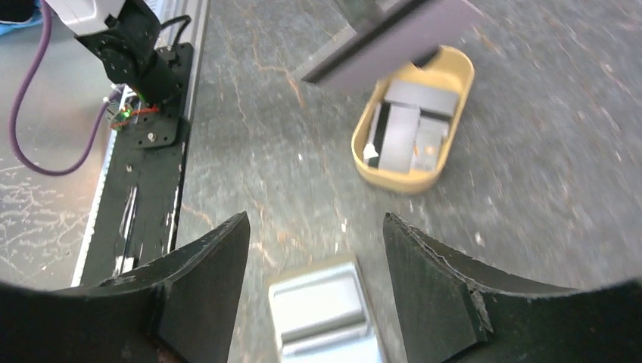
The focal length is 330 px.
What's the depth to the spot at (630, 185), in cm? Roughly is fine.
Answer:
34 centimetres
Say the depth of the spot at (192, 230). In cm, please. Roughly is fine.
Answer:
40 centimetres
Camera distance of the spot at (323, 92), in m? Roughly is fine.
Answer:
0.46 metres
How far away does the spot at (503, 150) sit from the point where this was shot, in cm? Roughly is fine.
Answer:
38 centimetres
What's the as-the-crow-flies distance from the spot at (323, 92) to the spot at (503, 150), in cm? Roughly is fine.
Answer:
24 centimetres
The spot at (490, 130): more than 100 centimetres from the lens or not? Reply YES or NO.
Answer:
NO
